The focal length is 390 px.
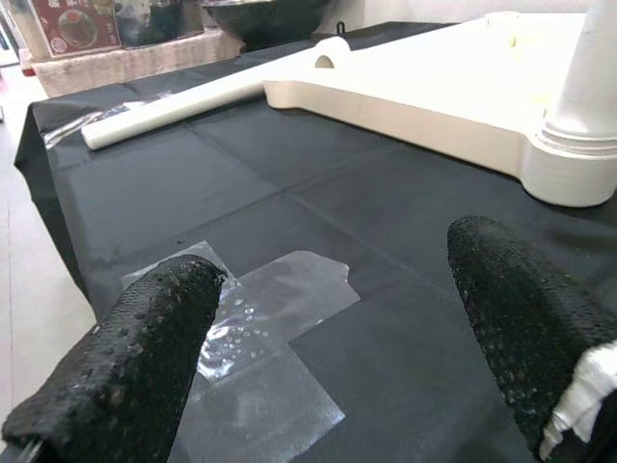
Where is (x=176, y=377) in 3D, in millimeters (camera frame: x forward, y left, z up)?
(74, 26, -29)

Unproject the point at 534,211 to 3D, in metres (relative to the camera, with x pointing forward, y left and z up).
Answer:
(0.248, -0.141, 0.010)

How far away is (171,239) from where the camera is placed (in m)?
0.268

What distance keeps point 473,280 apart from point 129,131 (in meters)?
0.444

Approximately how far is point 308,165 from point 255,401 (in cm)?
22.2

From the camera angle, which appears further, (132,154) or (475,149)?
(132,154)

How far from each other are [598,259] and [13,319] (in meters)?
1.318

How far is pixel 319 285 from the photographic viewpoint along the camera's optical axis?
0.701 feet

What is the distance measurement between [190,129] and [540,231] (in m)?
0.368

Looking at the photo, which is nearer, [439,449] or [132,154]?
[439,449]

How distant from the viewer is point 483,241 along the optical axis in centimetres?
8.7

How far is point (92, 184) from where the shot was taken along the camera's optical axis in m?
0.356

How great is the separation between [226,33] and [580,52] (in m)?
0.982

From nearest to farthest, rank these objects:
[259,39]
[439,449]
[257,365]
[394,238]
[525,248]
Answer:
1. [525,248]
2. [439,449]
3. [257,365]
4. [394,238]
5. [259,39]

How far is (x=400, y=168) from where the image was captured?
32.1 centimetres

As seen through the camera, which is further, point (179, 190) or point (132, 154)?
point (132, 154)

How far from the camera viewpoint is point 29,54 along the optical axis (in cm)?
100.7

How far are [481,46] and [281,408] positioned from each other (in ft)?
1.847

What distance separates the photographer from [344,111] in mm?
422

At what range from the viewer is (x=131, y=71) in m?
1.068

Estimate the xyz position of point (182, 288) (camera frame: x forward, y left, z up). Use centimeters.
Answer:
(8.1, 2.7, -1.3)

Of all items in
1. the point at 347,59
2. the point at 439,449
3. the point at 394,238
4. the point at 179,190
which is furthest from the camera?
the point at 347,59

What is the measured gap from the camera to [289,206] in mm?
287
